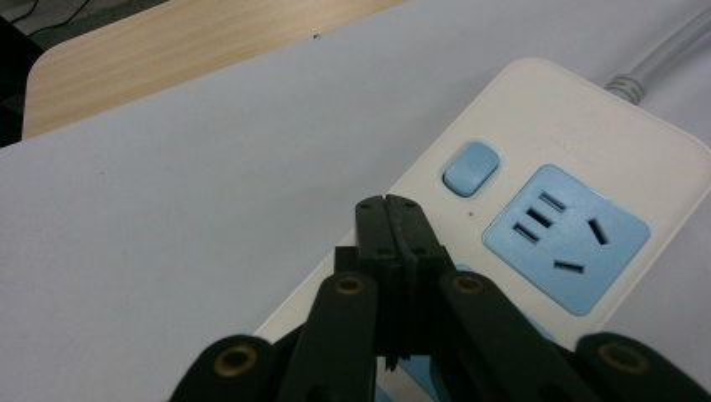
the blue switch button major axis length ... 1.9 cm
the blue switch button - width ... 1.2 cm
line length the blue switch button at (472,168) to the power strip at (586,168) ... 3.4 cm
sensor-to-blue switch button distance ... 11.4 cm
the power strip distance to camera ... 11.0 cm
